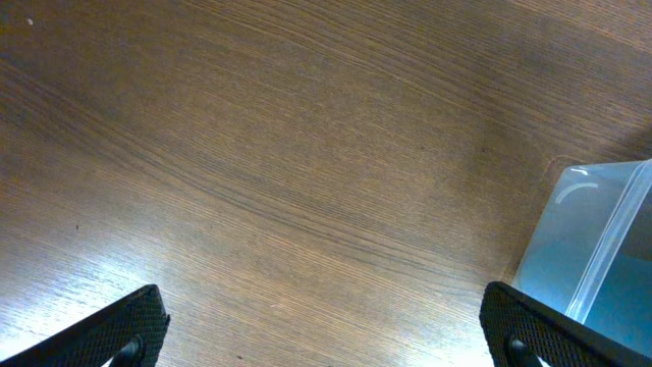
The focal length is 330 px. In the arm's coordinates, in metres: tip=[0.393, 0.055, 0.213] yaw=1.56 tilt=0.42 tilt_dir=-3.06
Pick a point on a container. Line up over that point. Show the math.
Container: pixel (585, 269)
Where the gripper would land: (334, 209)
Offset right in the picture ≈ 0.161 m
Offset up in the picture ≈ -0.024 m
Picture right, in the arm's axes = (cos(yaw), sin(yaw)) = (cos(1.56), sin(1.56)) = (0.011, 1.000)
Picture up, in the arm's axes = (-sin(yaw), cos(yaw)) = (-1.000, 0.011)
Move = offset right × picture right + offset up × picture up = 0.161 × (0.011, 1.000) + (-0.024) × (-1.000, 0.011) = (0.026, 0.161) m
Goal = tip + move = (0.393, 0.055) + (0.026, 0.161) = (0.419, 0.216) m
Length of the move = √(0.026² + 0.161²) = 0.163 m
Lined up already (within 0.02 m)? 0.163 ≥ 0.02, so no
